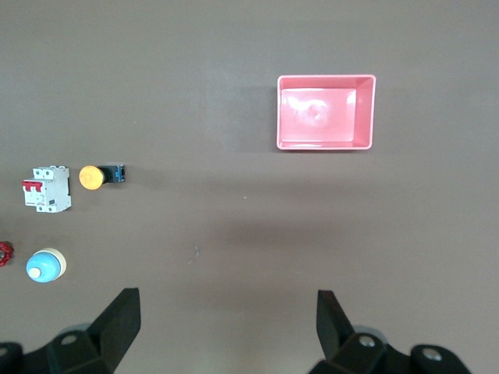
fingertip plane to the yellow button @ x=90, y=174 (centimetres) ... 32.4
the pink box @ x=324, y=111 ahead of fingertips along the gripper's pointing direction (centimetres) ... 37.1
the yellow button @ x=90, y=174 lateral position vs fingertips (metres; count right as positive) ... -0.242
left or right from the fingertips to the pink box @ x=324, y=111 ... right
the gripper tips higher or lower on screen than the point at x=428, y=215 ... lower
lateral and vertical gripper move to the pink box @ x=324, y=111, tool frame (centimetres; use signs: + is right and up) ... 14.0, 15.0
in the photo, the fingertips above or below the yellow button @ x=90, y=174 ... below
